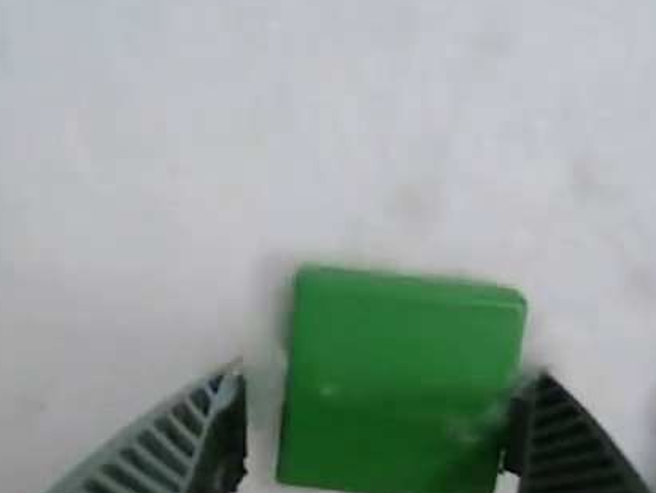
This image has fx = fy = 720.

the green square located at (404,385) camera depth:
10.9 cm
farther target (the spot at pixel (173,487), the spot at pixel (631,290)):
The spot at pixel (631,290)
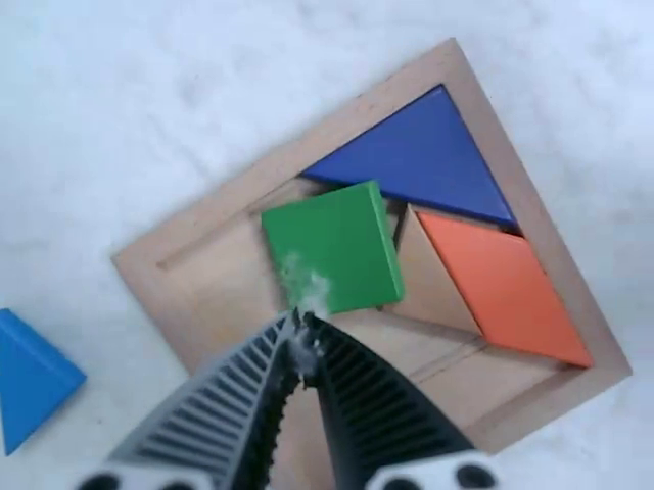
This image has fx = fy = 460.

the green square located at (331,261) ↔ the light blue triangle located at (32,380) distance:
10.2 cm
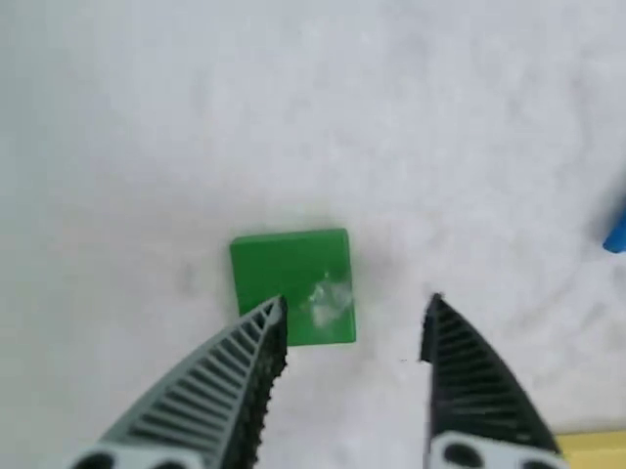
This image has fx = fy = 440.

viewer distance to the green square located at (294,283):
13.6 cm
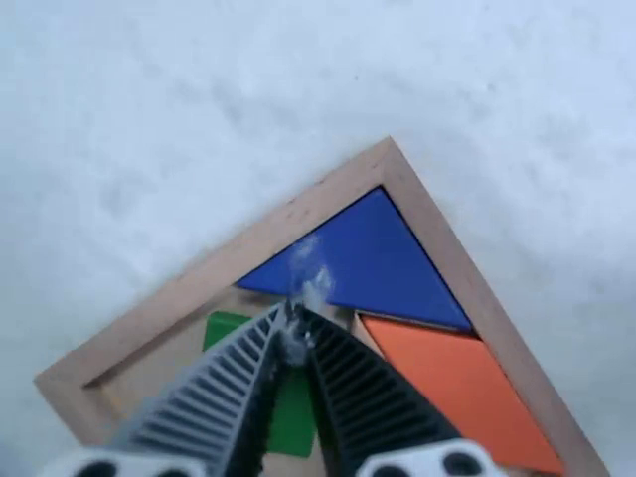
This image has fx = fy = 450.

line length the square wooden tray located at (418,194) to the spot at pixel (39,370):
12.2 cm
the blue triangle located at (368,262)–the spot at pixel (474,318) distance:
3.4 cm
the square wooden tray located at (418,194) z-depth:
12.4 cm
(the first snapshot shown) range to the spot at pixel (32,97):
10.8 cm
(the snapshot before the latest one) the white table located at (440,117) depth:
13.0 cm
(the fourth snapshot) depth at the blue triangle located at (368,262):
12.4 cm
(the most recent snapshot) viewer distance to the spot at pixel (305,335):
11.0 cm
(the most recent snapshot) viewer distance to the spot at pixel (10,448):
13.5 cm
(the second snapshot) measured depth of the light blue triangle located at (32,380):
14.6 cm
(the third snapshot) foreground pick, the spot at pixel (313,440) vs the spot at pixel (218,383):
The spot at pixel (218,383)
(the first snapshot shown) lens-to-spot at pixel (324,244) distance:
11.1 cm
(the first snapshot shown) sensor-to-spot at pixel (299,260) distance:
11.2 cm
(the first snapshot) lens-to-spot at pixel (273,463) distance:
11.8 cm
